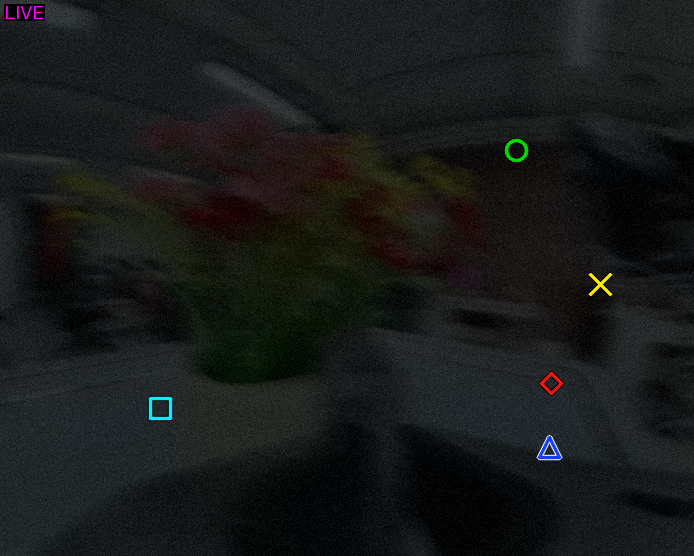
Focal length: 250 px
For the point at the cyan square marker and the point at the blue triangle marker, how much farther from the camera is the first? 2.4 inches
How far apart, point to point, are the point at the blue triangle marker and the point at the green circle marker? 128.0 inches
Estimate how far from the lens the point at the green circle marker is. 92.1 inches
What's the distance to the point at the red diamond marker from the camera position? 9.9 inches
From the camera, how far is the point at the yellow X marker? 70.4 inches
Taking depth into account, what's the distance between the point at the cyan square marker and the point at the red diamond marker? 18.1 inches
